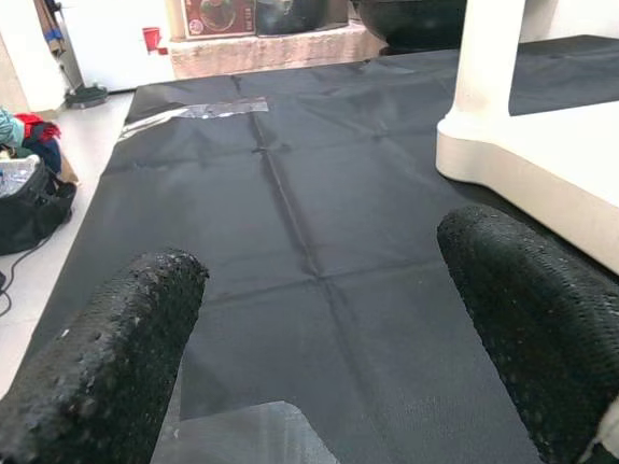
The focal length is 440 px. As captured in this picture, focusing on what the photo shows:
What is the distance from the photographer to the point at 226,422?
17.6 cm

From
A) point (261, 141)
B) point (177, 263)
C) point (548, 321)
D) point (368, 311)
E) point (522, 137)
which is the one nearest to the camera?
point (548, 321)

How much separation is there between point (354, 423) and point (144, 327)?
4.92 inches

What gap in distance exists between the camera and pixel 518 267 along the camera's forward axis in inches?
2.96

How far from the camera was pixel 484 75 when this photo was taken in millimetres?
302

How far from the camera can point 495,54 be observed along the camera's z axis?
29.2 cm

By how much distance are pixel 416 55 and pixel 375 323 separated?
63.0 cm

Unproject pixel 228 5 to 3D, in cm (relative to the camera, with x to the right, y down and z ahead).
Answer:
(-20.8, -58.2, 112.4)

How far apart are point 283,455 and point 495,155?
24.2 centimetres

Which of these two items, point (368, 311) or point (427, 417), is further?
point (368, 311)

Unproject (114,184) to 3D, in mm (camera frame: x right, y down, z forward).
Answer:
(-167, -41, 376)

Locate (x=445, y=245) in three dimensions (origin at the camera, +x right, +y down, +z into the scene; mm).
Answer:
(32, 3, 104)

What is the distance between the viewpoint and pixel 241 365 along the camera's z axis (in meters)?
0.201

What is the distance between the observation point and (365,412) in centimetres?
17.7

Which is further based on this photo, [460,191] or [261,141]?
[261,141]

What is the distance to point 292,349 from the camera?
0.207 m

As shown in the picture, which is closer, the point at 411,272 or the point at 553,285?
the point at 553,285

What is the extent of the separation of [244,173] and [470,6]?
0.209 metres

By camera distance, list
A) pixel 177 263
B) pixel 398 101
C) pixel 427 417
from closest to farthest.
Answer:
1. pixel 177 263
2. pixel 427 417
3. pixel 398 101

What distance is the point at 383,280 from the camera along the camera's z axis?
0.245m

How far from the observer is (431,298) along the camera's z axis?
9.07 inches

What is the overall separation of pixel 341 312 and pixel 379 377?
1.70 inches

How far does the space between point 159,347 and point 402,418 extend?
12.6cm
